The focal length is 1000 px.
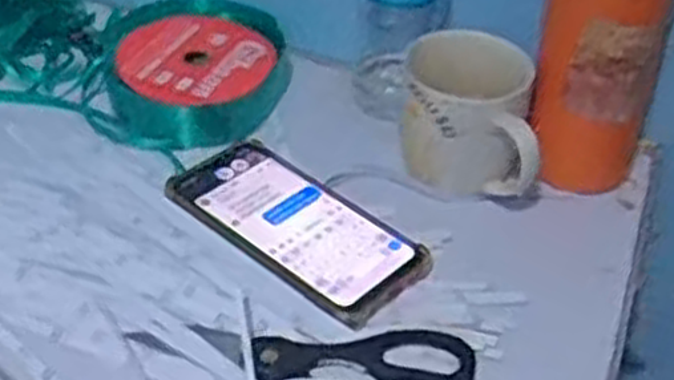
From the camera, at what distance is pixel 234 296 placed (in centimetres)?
59.5

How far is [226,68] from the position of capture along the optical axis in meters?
0.709

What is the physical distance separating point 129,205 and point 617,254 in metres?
0.317

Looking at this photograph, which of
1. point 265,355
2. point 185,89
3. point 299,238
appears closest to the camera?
point 265,355

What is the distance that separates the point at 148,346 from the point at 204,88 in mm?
198

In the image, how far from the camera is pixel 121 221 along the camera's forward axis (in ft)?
2.113

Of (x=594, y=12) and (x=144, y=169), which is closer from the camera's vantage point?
(x=594, y=12)

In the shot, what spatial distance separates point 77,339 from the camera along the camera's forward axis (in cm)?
57.2

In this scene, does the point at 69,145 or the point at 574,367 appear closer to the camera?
the point at 574,367

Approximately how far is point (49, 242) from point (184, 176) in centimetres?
9.6

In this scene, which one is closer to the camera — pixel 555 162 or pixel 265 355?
pixel 265 355

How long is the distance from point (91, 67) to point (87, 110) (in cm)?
4.7

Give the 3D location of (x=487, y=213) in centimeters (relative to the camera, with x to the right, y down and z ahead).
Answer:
(10.0, 1.5, 66.5)

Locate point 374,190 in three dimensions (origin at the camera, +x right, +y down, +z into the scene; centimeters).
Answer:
(2.5, 0.0, 67.0)

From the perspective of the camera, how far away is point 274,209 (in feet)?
2.120

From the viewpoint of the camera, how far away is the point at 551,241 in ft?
2.160

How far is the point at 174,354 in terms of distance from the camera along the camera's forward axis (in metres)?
0.569

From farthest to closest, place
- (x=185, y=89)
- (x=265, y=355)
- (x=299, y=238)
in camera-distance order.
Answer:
(x=185, y=89) → (x=299, y=238) → (x=265, y=355)

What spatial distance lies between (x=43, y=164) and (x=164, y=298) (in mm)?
163

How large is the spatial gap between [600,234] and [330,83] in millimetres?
243

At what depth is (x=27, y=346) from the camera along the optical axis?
0.566 metres

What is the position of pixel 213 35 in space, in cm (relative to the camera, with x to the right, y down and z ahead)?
(-9.2, -11.6, 74.1)

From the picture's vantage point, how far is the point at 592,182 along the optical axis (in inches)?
27.23
